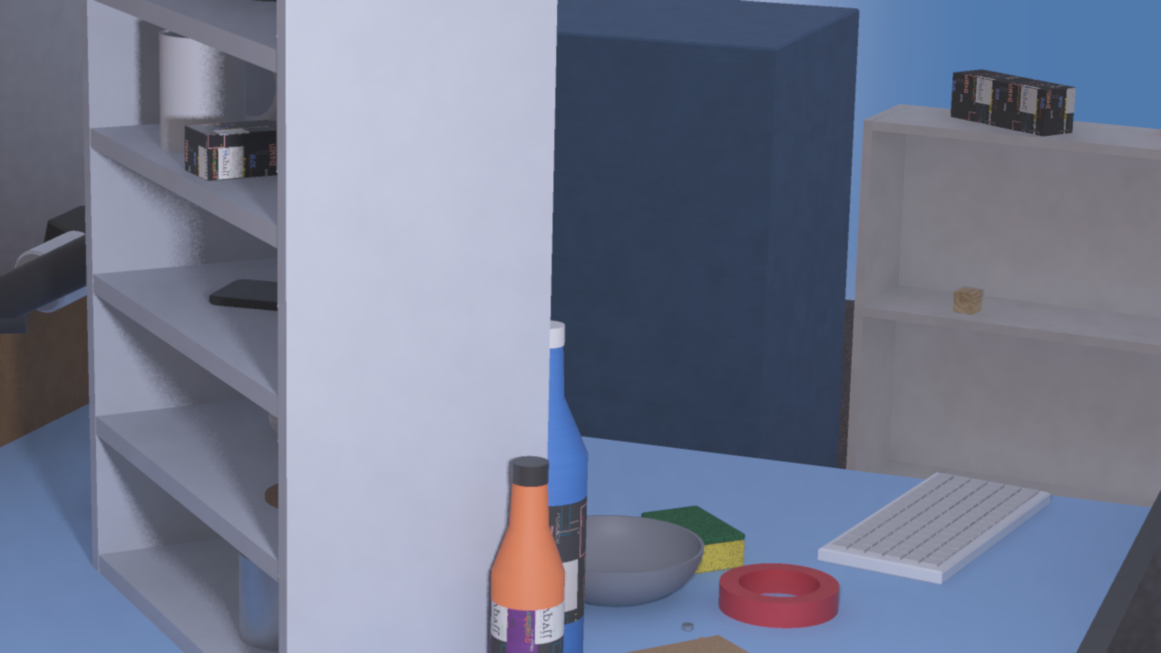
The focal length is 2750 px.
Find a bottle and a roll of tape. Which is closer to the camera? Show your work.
Bottle: pixel (528, 570), depth ≈ 220.4 cm
Roll of tape: pixel (778, 610), depth ≈ 250.6 cm
Depths: 220.4 < 250.6
Closer: bottle
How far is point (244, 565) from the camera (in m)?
2.375
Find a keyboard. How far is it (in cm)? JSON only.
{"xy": [935, 528], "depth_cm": 274.9}
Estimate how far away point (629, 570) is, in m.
2.635
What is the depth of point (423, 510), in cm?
221.8
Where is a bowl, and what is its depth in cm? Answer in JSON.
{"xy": [639, 553], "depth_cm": 264.6}
